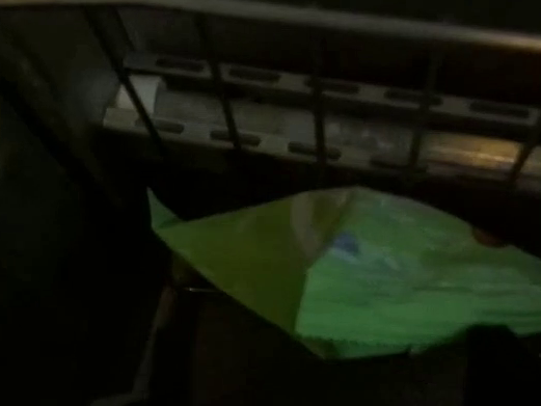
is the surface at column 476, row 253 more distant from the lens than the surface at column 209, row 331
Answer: no
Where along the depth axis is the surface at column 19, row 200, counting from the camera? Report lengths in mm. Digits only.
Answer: 176
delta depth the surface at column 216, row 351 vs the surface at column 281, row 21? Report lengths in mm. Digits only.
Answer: 198
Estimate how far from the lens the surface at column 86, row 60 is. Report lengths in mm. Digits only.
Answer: 192
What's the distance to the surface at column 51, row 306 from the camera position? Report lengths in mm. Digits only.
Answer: 204
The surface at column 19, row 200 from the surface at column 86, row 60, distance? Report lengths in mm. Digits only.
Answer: 41
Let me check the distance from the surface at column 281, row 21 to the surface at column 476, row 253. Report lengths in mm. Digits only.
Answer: 79
